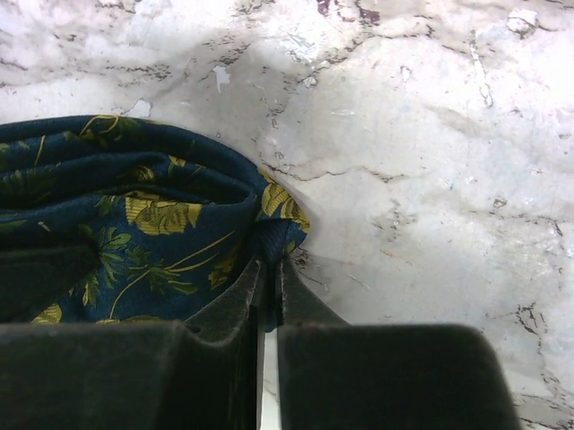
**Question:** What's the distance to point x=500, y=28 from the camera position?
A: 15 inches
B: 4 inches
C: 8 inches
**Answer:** B: 4 inches

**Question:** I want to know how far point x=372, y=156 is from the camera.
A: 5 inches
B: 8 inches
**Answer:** A: 5 inches

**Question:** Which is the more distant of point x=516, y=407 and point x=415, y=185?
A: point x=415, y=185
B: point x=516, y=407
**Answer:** A: point x=415, y=185

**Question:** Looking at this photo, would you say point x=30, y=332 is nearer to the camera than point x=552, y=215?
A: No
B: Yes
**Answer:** B: Yes

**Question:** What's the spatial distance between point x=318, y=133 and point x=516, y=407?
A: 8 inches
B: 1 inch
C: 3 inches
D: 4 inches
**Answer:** D: 4 inches

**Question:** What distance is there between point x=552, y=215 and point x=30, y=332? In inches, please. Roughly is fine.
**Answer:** 6 inches

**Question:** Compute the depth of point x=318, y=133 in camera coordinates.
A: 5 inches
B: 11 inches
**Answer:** A: 5 inches

